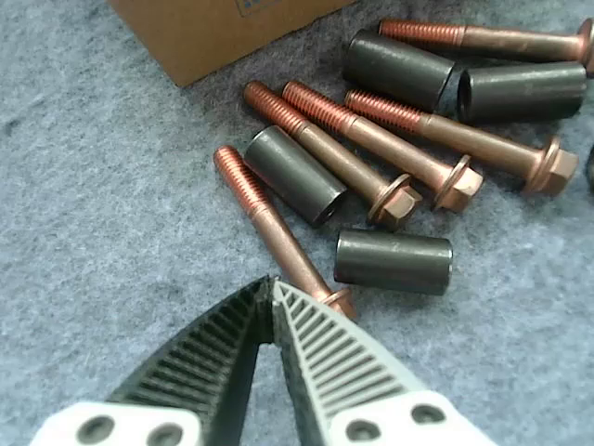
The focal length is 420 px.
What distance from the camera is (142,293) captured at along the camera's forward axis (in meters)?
0.150

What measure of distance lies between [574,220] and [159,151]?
146 mm

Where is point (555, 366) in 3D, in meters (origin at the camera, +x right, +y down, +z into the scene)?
(0.078, 0.044, 0.127)

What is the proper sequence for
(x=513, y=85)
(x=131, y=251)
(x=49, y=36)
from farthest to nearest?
(x=49, y=36) > (x=131, y=251) > (x=513, y=85)

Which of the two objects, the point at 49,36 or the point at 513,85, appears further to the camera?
the point at 49,36

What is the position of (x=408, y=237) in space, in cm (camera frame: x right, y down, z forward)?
(3.4, 0.5, 12.8)

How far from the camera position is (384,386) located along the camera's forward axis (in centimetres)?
8.3

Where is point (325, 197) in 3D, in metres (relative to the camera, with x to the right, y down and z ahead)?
(0.009, -0.008, 0.132)

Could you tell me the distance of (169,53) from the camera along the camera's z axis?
5.51 inches

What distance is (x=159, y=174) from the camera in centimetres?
15.8

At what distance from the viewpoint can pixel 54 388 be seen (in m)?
0.148

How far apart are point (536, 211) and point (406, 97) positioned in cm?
5.6

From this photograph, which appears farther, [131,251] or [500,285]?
[131,251]

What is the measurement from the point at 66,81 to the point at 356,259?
0.140 meters

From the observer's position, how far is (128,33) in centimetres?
17.3

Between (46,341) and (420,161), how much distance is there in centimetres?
14.5

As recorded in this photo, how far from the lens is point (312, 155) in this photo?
14.3 cm

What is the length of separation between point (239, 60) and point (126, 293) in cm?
9.7

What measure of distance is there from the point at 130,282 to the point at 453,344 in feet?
0.369

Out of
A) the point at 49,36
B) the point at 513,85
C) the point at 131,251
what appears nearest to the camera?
the point at 513,85

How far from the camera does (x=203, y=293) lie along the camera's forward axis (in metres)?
0.147

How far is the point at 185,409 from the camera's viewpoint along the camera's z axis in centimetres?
8.0

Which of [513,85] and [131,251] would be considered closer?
[513,85]
